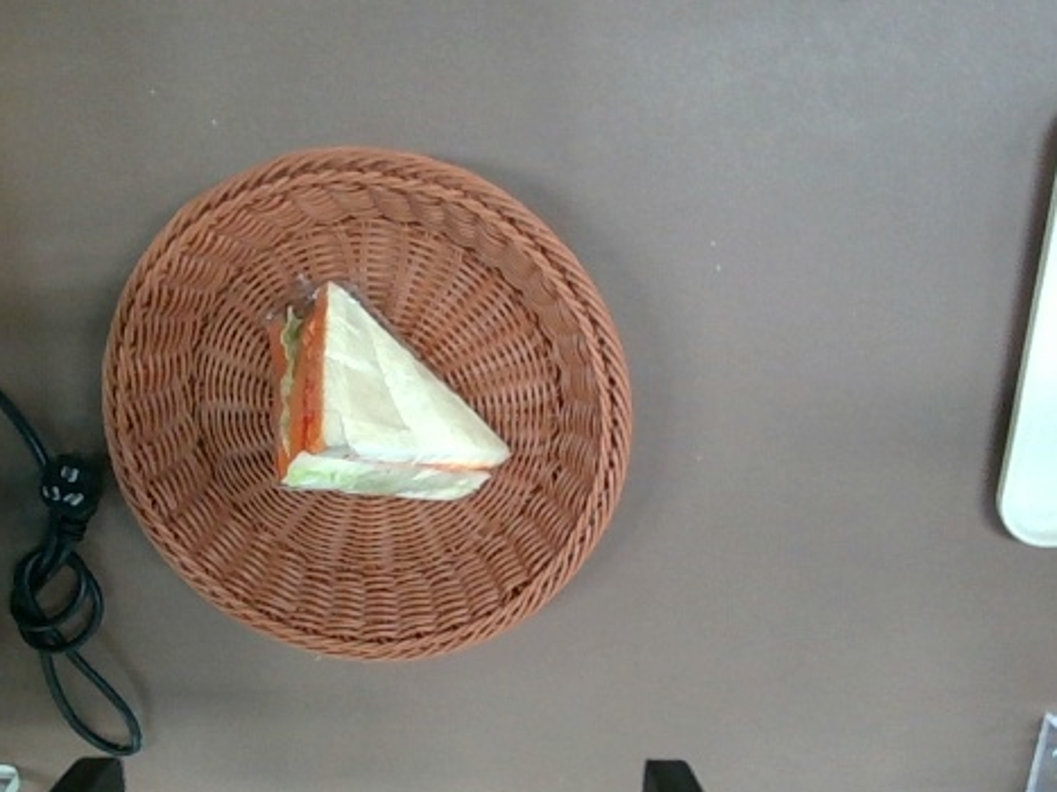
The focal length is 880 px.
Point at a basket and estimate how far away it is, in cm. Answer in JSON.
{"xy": [347, 575], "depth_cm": 56.2}
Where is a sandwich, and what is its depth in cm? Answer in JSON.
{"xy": [372, 424], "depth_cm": 43.0}
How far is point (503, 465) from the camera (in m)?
0.532
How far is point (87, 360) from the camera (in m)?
0.537
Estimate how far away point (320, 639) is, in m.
0.538
